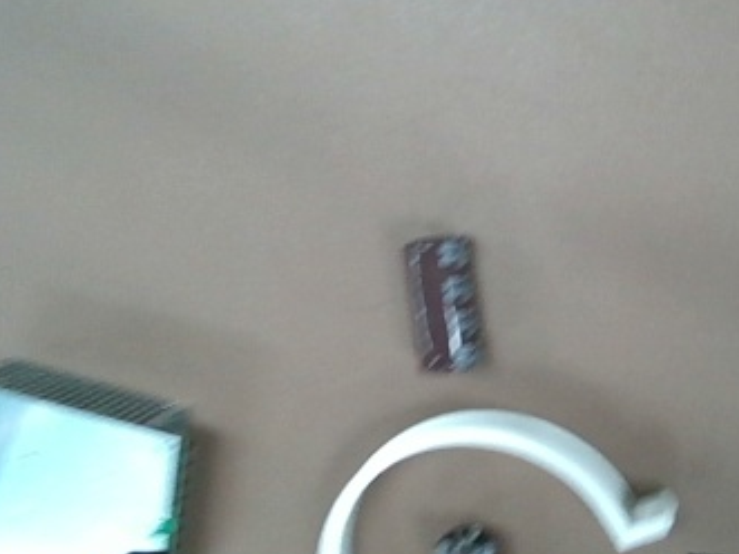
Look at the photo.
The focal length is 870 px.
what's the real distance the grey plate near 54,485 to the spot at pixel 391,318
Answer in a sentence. The grey plate near 54,485 and the spot at pixel 391,318 sit about 191 mm from each other.
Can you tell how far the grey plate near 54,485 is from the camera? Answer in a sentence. The distance from the camera to the grey plate near 54,485 is 458 mm.
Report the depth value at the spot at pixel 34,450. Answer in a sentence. In this image, the depth of the spot at pixel 34,450 is roughly 458 mm.
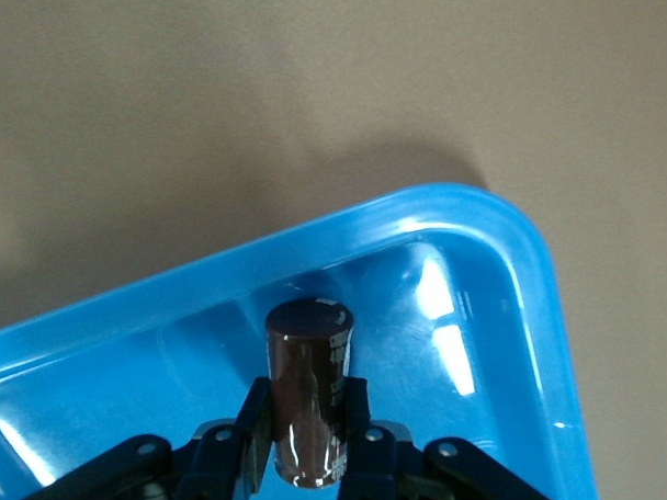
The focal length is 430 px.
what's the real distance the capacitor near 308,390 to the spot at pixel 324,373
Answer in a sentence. The capacitor near 308,390 and the spot at pixel 324,373 sit about 8 mm from each other.
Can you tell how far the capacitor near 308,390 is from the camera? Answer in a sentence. The distance from the camera to the capacitor near 308,390 is 132 mm.
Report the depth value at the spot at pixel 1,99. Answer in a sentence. In this image, the depth of the spot at pixel 1,99 is roughly 135 mm.
